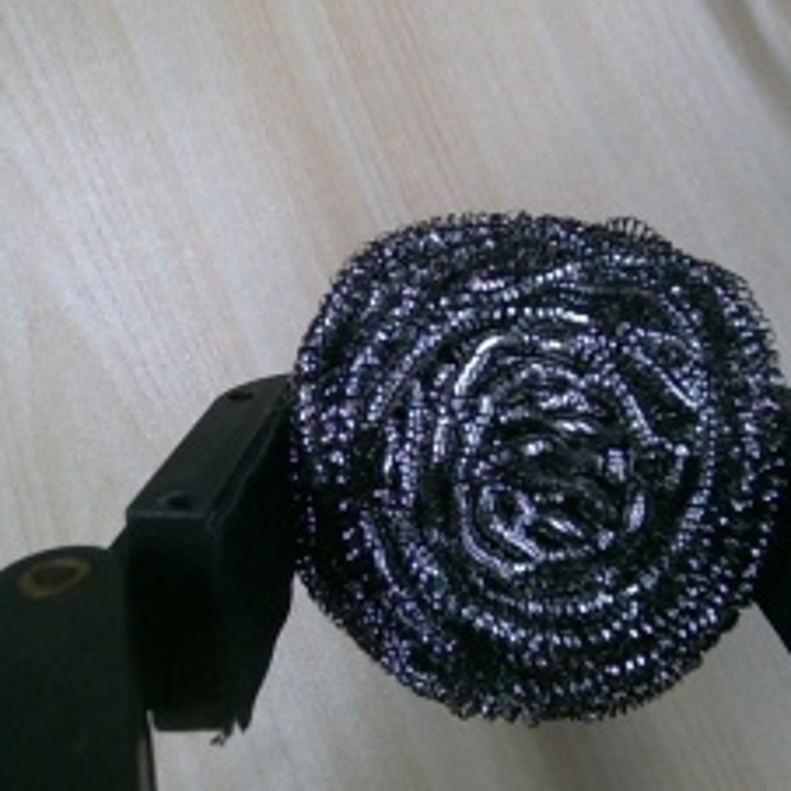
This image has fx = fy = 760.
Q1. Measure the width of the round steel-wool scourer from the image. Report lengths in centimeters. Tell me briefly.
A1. The round steel-wool scourer has a width of 5.2 cm.

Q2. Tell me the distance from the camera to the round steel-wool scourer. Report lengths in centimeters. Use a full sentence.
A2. The camera's distance to the round steel-wool scourer comes out to 7.8 cm.

